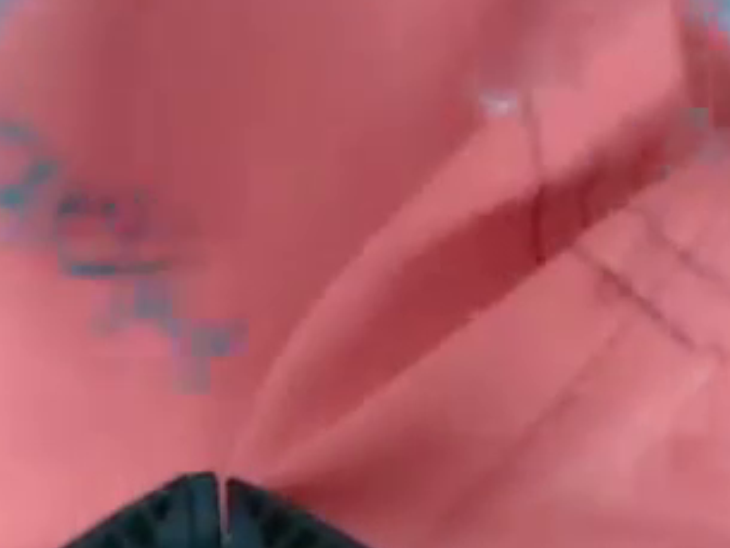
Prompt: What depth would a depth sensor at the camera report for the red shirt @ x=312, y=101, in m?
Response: Approx. 0.146 m.

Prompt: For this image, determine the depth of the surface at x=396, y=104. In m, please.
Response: Approx. 0.145 m.

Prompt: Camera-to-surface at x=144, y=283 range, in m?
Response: Approx. 0.153 m.

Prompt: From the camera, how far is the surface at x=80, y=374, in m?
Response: Approx. 0.161 m.

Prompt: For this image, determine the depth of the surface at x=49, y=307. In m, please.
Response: Approx. 0.161 m.

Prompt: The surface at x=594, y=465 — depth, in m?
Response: Approx. 0.154 m.

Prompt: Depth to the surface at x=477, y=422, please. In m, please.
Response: Approx. 0.151 m.

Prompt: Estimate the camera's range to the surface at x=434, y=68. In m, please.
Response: Approx. 0.145 m.

